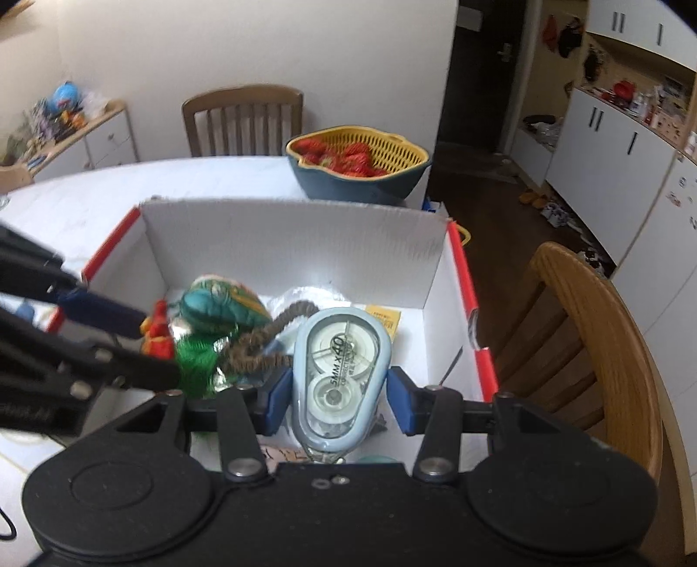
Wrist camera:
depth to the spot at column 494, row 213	194.4 cm.
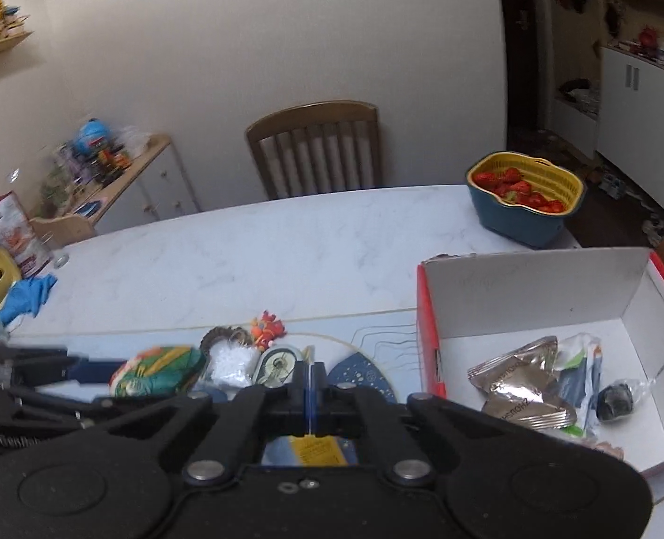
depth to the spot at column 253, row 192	138.7 cm.
